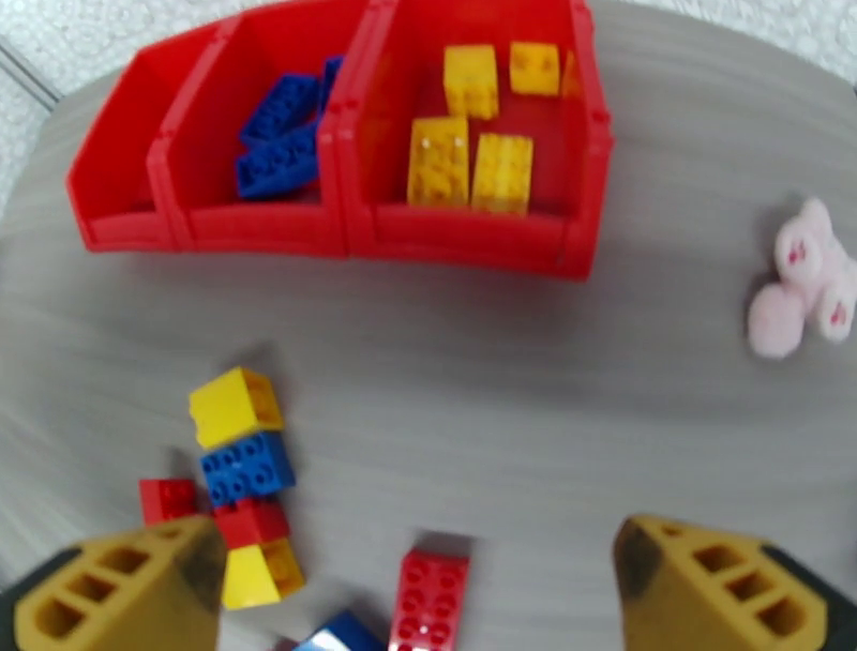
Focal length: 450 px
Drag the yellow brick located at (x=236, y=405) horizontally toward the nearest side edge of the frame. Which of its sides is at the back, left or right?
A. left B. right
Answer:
B. right
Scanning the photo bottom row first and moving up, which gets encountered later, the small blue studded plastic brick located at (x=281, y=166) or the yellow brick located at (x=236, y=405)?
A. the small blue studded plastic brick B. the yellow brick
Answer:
A. the small blue studded plastic brick
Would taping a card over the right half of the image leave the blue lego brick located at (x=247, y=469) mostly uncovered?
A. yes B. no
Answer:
A. yes
